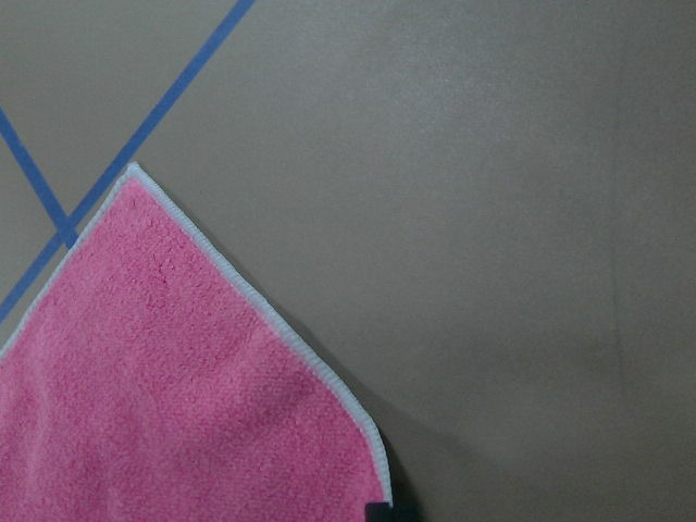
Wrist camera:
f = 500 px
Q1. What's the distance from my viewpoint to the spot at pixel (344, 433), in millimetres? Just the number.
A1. 191

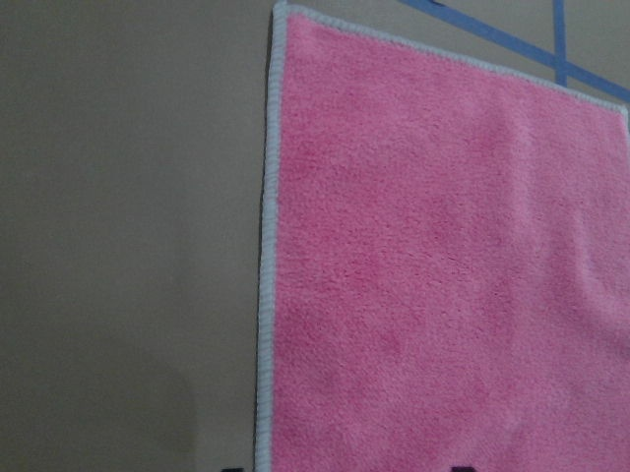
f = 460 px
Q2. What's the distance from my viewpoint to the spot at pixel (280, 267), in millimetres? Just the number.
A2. 182

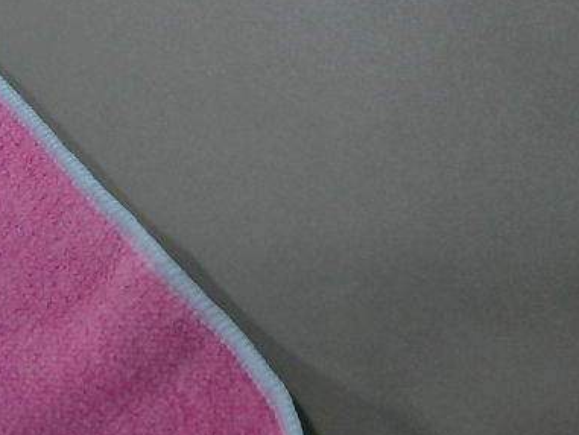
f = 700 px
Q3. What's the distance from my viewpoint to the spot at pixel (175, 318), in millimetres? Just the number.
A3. 206

